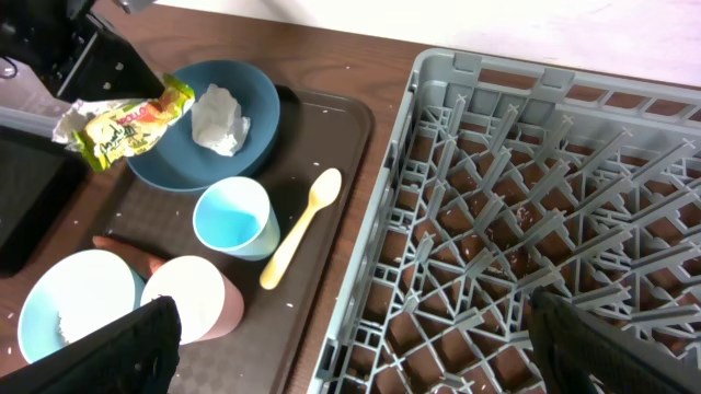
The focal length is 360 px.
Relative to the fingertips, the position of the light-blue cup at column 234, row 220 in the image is higher.
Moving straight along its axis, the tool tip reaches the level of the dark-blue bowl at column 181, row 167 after 36.7 cm.
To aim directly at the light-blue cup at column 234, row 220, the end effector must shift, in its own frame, down.
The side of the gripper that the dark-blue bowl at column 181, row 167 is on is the left.
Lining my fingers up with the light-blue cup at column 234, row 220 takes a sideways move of 12.4 cm to the left.
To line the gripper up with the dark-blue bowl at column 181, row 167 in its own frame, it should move 22.2 cm to the left and 9.0 cm down.
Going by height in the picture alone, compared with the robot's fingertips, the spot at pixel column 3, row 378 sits lower.
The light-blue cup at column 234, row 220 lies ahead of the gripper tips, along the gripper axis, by 26.9 cm.
